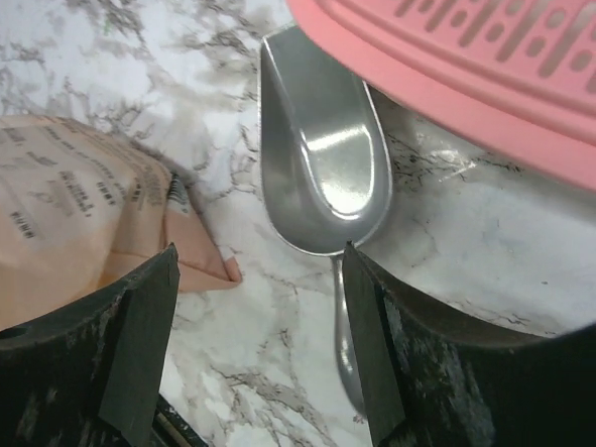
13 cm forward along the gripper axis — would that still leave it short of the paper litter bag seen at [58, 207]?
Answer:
no
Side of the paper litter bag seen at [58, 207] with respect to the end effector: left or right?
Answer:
For alignment with the paper litter bag seen at [58, 207], the direction of travel is left.
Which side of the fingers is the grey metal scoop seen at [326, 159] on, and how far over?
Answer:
The sideways correction needed to align the end effector with the grey metal scoop seen at [326, 159] is 4.1 cm to the right.
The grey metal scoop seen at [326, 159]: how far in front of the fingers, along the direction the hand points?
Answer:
In the pointing direction, the distance still to close between the jaws and the grey metal scoop seen at [326, 159] is 11.4 cm.
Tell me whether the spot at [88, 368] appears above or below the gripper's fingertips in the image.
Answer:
The spot at [88, 368] appears below the gripper's fingertips in the image.
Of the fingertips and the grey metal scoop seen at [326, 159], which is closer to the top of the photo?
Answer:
The grey metal scoop seen at [326, 159] is closer to the top edge than the fingertips.
